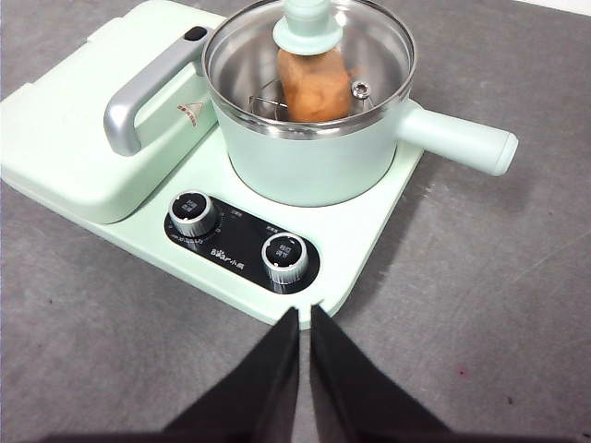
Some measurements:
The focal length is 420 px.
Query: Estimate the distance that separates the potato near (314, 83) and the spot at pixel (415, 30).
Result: About 336 mm, straight-line.
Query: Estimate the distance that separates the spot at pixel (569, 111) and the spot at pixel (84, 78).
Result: About 510 mm, straight-line.
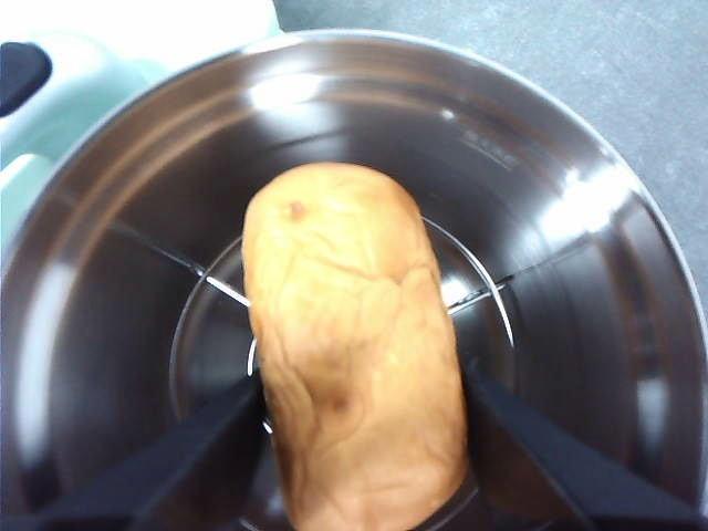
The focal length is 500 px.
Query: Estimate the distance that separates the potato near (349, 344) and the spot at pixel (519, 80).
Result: About 70 mm, straight-line.
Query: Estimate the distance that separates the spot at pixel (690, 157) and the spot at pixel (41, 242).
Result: About 306 mm, straight-line.
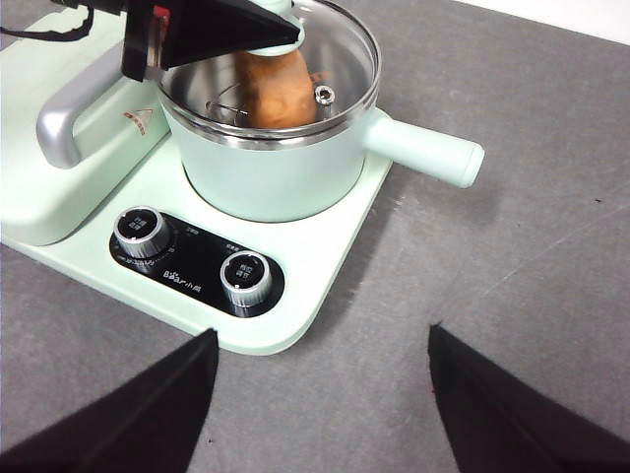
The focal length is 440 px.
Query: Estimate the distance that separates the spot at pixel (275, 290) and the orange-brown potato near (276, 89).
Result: About 139 mm, straight-line.
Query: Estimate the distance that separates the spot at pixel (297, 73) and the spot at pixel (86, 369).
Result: About 266 mm, straight-line.
